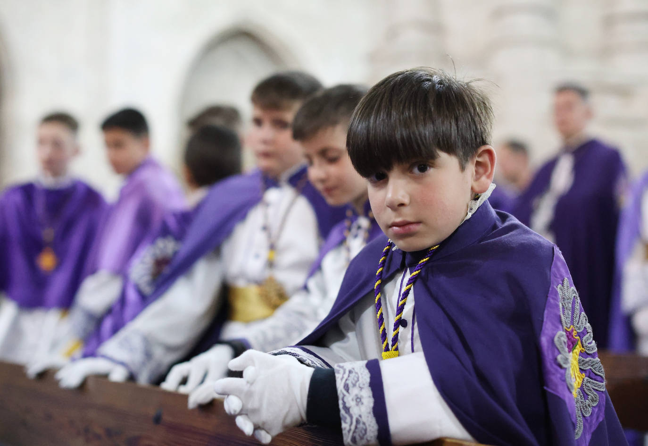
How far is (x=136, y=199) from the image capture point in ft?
11.3

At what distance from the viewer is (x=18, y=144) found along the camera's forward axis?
6.45 m

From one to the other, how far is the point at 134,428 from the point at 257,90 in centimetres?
124

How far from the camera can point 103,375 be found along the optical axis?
2.26 metres

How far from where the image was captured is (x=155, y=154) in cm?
707

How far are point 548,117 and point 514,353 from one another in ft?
19.5

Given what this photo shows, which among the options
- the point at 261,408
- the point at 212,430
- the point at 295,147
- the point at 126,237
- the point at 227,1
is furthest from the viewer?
the point at 227,1

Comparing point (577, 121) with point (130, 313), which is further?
point (577, 121)

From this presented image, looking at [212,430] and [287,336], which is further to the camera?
[287,336]

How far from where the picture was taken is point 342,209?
236 centimetres

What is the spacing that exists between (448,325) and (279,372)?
32 centimetres

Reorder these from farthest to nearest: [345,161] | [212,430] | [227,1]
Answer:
[227,1]
[345,161]
[212,430]

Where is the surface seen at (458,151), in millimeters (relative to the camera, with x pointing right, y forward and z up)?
(246, 1205, 131)

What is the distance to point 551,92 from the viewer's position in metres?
6.71

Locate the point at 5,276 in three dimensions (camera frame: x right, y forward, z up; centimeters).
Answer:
(-196, 404, -33)

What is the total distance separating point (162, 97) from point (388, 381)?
6700mm

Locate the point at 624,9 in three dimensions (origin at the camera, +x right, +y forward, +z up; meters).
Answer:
(3.18, 6.95, 2.25)

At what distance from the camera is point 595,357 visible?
4.22ft

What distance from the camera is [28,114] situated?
643 centimetres

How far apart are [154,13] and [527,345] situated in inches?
275

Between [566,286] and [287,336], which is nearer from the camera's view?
[566,286]

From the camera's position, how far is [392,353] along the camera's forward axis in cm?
130

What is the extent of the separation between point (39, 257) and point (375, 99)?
3.43 m
